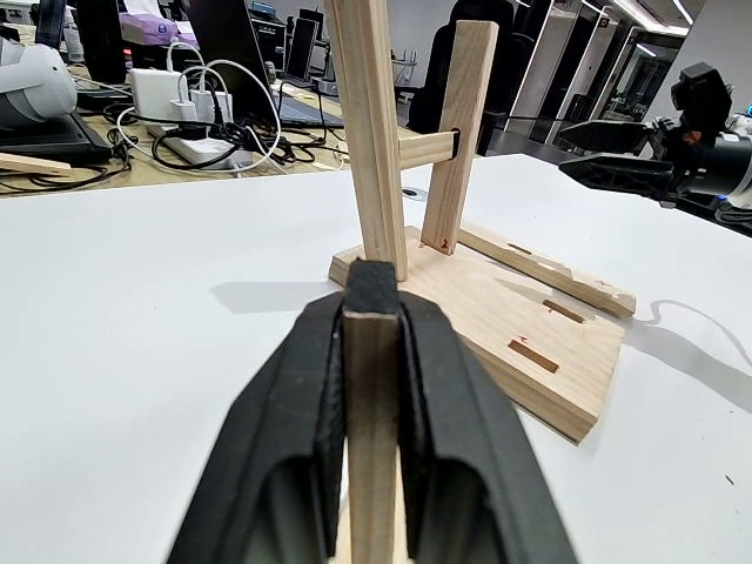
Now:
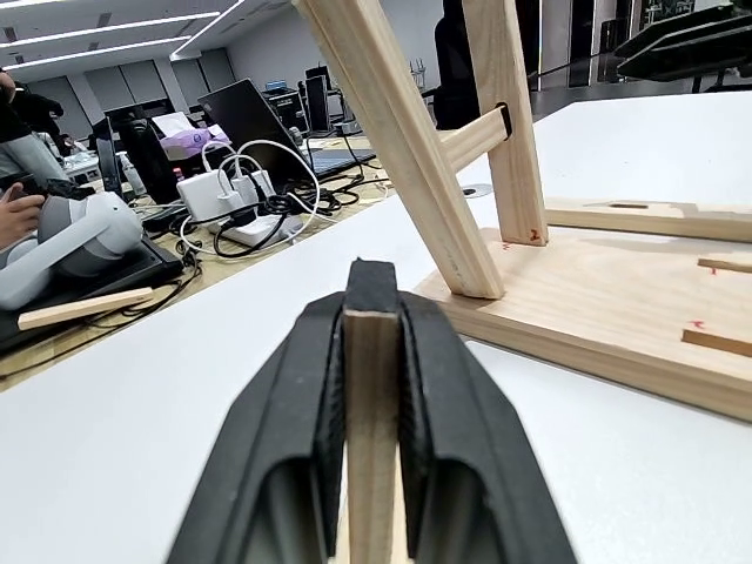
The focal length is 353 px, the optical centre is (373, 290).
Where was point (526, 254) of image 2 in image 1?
[433, 257]
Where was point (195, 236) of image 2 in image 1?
[132, 131]
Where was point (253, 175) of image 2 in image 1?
[216, 94]
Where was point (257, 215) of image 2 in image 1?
[208, 136]
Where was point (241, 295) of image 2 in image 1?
[170, 205]
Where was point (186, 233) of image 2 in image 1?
[122, 123]
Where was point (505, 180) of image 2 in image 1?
[439, 192]
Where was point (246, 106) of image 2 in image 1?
[229, 20]
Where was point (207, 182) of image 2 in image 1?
[164, 81]
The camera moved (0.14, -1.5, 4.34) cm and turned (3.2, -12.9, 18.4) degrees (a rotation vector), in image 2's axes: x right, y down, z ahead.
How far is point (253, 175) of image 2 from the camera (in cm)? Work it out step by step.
Same point in image 1: (216, 94)
Lens distortion: small
Without the rotation = (216, 94) rotated by (-3.2, 12.9, -18.4) degrees = (261, 174)
Parallax in x = 261 − 253 = 8 px, too small to triangulate
Depth by eye ≈ 58.1 cm
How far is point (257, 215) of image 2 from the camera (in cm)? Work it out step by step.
Same point in image 1: (208, 136)
Lens distortion: small
Without the rotation = (208, 136) rotated by (-3.2, 12.9, -18.4) degrees = (266, 212)
Parallax in x = 266 − 257 = 9 px, too small to triangulate
Depth by eye ≈ 57.3 cm
